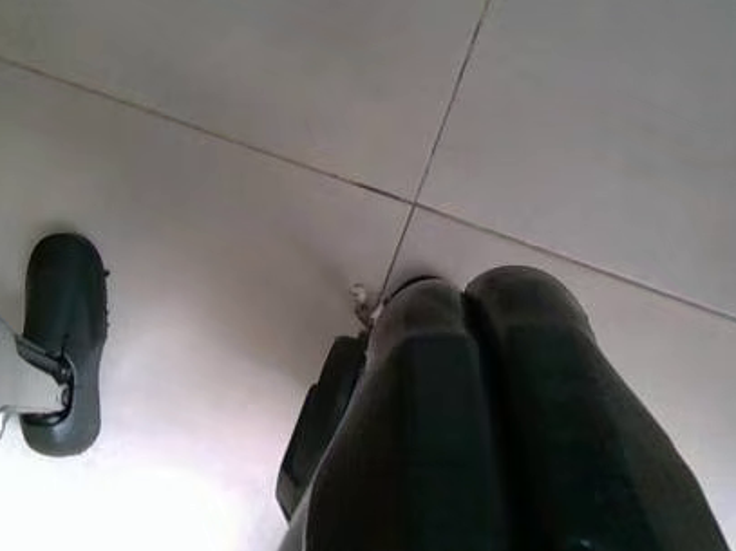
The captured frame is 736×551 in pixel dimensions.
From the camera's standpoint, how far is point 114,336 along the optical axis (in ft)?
2.027

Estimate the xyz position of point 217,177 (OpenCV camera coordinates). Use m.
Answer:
(-0.124, -0.081, 0.603)

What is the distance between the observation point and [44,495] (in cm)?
62.8

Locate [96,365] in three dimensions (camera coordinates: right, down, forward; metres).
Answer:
(-0.227, 0.076, 0.608)

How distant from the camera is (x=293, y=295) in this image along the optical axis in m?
0.605

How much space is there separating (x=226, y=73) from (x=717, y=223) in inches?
16.43

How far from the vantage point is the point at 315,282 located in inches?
23.76

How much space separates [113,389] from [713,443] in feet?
1.660

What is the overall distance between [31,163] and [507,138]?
1.305 feet

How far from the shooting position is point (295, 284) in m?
0.604

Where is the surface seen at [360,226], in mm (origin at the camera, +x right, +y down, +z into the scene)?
(-6, -40, 599)

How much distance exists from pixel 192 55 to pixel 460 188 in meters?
0.246

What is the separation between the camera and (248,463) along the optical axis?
61.5 cm

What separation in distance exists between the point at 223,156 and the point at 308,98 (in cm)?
8.5

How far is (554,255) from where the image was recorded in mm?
594

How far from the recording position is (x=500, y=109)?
1.938 feet

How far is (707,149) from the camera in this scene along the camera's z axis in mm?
585

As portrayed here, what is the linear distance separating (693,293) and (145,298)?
45.4 centimetres
